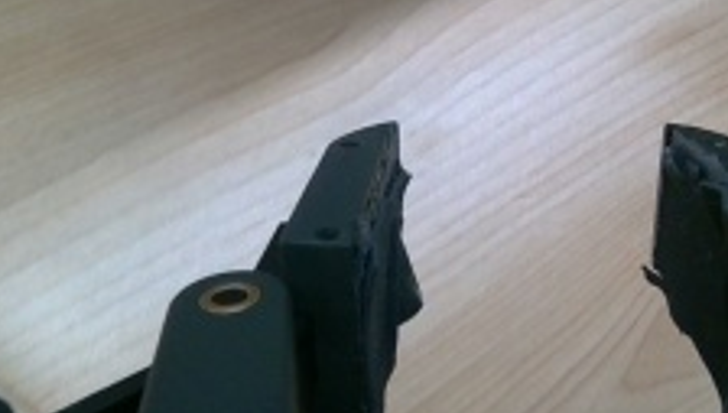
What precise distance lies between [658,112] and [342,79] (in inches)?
3.89

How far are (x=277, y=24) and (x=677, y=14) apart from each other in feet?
0.43

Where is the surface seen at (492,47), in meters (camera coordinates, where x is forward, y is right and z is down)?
(0.214, 0.040, -0.049)

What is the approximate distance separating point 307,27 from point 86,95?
0.06 metres

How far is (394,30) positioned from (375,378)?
0.15 meters

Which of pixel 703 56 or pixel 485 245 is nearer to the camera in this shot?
pixel 485 245

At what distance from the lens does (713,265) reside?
84 mm

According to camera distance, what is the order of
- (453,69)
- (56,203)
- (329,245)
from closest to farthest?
(329,245), (56,203), (453,69)

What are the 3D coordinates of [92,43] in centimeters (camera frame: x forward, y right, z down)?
(20.3, -7.4, -4.5)

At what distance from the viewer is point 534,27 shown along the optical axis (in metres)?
0.22

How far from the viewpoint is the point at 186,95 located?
201 millimetres

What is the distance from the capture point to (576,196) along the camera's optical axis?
201 millimetres

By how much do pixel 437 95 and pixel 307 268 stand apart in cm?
13.7

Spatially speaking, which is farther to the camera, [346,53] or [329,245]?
[346,53]

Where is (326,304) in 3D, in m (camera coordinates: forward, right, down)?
(0.079, -0.004, 0.011)

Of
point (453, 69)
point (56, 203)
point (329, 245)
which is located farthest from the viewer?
point (453, 69)

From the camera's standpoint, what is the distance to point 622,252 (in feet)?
0.65

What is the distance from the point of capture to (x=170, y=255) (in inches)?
7.38

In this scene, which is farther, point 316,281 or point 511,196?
point 511,196

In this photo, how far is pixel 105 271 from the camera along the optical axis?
18.5 centimetres

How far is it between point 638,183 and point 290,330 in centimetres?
16.0

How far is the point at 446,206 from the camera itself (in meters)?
0.20

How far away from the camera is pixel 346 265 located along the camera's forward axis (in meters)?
0.08
